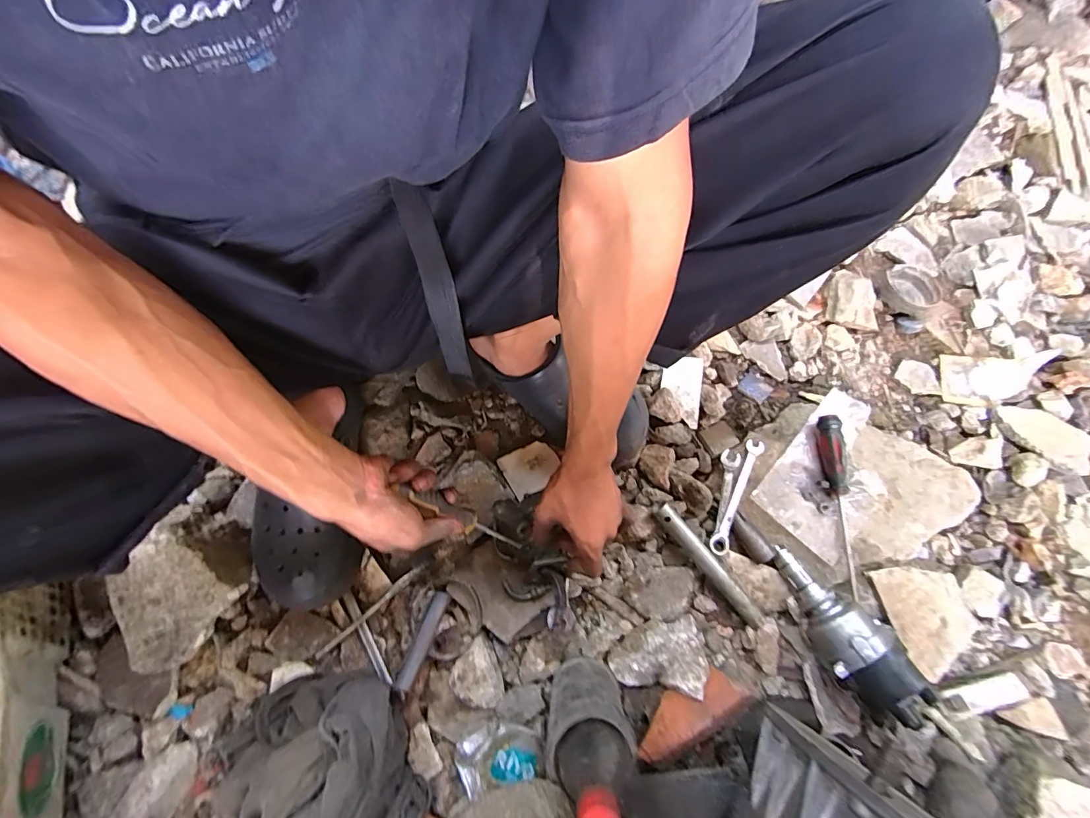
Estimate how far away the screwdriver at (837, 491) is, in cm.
56.1
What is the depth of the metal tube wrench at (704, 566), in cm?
54.6
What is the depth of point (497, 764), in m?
0.47
